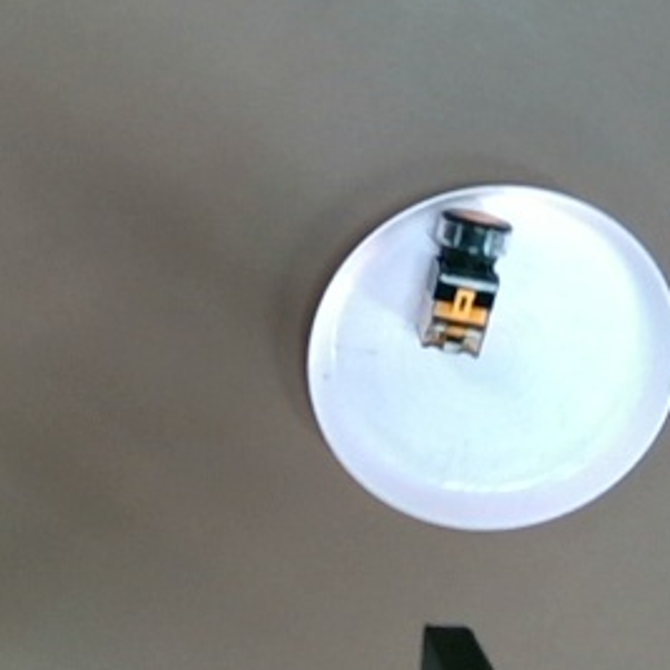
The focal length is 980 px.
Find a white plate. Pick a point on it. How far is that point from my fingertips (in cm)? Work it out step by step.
Where the fingertips would meet: at (145, 648), depth ≈ 16.4 cm
White plate: at (500, 440), depth ≈ 52.4 cm
Forward = object depth - fingertip depth = 52.4 - 16.4 = 36.0 cm
Right of the fingertips ≈ 16.8 cm
Down from the fingertips ≈ 1.9 cm
Distance = √(forward² + right² + down²) = √(36.0² + 16.8² + 1.9²) = 39.8 cm
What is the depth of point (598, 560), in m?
0.545
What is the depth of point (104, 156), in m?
0.508
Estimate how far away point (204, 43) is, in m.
0.486
